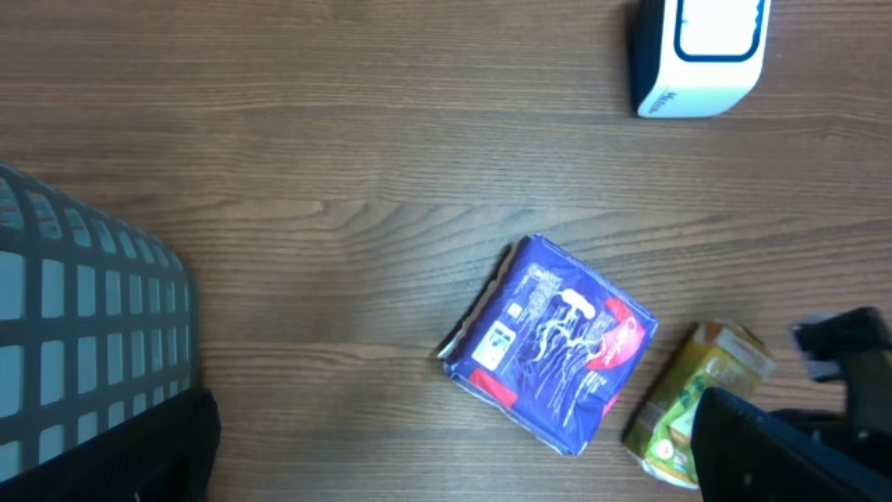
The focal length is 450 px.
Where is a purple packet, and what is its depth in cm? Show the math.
Location: (544, 350)
Endpoints: (504, 412), (597, 275)
Apparent span = sqrt((597 - 504)**2 + (412 - 275)**2) = 166 px
Actual span ~ 12.6 cm
Depth = focal length * actual span / apparent span = 450 * 12.6 / 166 = 34.2 cm
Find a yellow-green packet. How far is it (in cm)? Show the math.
Location: (726, 360)
Endpoints: (651, 474), (745, 329)
Apparent span = sqrt((745 - 651)**2 + (474 - 329)**2) = 173 px
Actual span ~ 14.1 cm
Depth = focal length * actual span / apparent span = 450 * 14.1 / 173 = 36.7 cm
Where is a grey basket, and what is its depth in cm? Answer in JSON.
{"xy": [98, 290], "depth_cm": 23.1}
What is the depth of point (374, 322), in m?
0.392
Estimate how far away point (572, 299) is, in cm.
34.4
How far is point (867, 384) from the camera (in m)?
0.263
